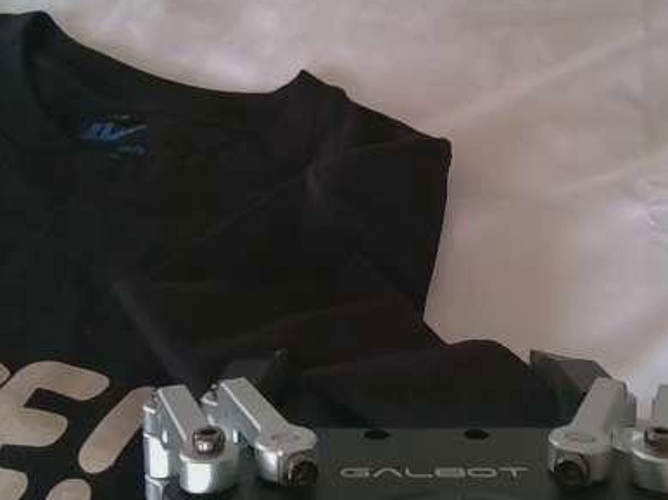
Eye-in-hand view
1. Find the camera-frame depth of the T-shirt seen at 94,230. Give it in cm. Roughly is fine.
31 centimeters
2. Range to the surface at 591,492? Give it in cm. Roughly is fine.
12 centimeters
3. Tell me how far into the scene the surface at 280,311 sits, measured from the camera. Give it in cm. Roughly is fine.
25 centimeters
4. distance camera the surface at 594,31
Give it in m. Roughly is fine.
0.42 meters
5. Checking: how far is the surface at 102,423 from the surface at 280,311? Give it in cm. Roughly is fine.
7 centimeters
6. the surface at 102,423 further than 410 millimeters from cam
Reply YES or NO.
NO
